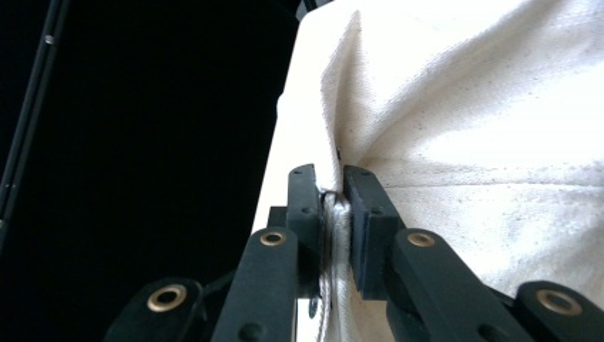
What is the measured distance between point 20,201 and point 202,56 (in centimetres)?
70.6

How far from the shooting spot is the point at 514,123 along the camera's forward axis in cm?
17.9

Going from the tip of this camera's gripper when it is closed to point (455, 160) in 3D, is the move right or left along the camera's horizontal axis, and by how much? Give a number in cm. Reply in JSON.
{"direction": "right", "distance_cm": 8.0}

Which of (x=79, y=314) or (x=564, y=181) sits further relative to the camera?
(x=79, y=314)

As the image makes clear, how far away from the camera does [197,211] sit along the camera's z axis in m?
1.155

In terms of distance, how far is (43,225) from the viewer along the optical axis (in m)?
0.884

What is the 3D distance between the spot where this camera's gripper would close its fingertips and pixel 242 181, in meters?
1.178

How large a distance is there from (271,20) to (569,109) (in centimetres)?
128.7

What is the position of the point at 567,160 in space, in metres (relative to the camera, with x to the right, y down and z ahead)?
(0.149, -0.006, 0.171)

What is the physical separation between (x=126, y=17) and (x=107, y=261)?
0.776m

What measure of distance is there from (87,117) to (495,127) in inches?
42.15

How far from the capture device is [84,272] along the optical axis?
0.957 meters

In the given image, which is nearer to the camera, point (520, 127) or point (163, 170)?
point (520, 127)

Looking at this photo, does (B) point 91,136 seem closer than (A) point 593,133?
No

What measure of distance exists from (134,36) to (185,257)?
0.774m

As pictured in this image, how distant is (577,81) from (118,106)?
1094mm

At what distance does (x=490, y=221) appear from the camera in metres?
0.181

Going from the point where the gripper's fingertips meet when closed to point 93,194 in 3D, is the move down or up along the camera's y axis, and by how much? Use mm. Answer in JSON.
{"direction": "down", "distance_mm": 67}

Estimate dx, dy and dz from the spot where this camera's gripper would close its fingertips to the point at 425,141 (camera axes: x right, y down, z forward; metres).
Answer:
(0.064, -0.024, 0.069)

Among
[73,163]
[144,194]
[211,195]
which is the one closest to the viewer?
[73,163]

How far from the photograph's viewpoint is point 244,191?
1.270 m

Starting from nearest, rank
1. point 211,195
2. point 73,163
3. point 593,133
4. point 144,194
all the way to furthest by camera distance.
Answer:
point 593,133 → point 73,163 → point 144,194 → point 211,195

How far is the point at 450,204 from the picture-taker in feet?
0.605

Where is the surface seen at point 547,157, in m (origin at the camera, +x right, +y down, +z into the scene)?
(0.139, -0.007, 0.174)

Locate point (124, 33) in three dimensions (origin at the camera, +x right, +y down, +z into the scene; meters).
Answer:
(-0.554, -0.430, 0.963)

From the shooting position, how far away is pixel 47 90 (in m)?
0.864

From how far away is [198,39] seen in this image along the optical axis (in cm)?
110.3
